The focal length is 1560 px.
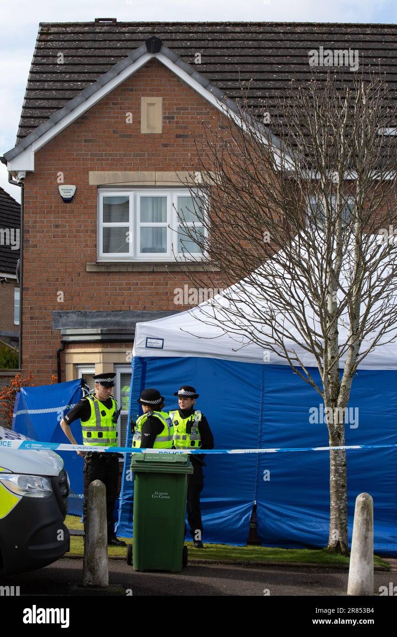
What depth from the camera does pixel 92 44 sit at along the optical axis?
31.3 meters

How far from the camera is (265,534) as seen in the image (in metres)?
18.8

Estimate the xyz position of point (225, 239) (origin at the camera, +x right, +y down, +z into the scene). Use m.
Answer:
(0.30, -0.87, 17.30)

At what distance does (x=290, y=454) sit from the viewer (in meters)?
19.2

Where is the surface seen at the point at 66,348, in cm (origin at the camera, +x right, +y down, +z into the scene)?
(-226, 51, 2664)

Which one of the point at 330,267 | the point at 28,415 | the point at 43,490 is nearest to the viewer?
the point at 43,490

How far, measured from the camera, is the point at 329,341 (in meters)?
17.4

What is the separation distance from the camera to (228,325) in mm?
18641

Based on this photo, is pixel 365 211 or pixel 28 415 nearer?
pixel 365 211

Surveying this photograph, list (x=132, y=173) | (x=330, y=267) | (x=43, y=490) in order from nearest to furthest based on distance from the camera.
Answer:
(x=43, y=490) → (x=330, y=267) → (x=132, y=173)

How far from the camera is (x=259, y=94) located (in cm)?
2928

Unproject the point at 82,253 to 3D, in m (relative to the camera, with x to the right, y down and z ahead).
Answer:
(-2.01, -1.13, 27.12)

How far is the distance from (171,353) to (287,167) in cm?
566

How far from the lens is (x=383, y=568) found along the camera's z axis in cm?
1655

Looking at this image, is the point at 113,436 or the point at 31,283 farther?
the point at 31,283

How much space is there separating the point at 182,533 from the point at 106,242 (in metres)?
12.7

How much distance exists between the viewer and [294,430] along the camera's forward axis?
19266 mm

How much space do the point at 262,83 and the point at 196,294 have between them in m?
5.15

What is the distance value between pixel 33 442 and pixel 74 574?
59.6 inches

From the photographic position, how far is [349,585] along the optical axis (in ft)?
42.9

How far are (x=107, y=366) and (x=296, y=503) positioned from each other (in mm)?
7684

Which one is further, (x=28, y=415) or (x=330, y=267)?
(x=28, y=415)

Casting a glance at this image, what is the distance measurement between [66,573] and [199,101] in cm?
1450
